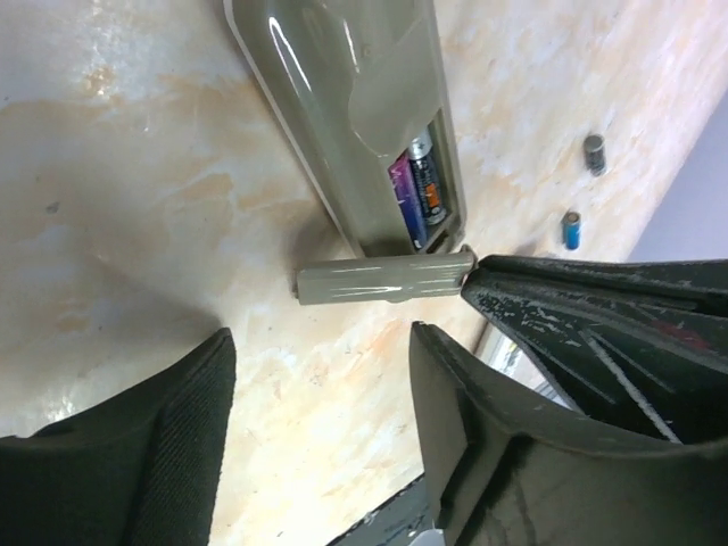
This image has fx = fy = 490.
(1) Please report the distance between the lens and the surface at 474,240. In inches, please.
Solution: 10.2
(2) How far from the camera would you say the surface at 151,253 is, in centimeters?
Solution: 11.5
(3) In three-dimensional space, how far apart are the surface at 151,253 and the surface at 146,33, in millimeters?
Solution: 49
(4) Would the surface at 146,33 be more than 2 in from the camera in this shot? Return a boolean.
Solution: true
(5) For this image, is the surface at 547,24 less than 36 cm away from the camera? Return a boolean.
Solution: true
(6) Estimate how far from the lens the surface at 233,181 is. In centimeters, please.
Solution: 12.4
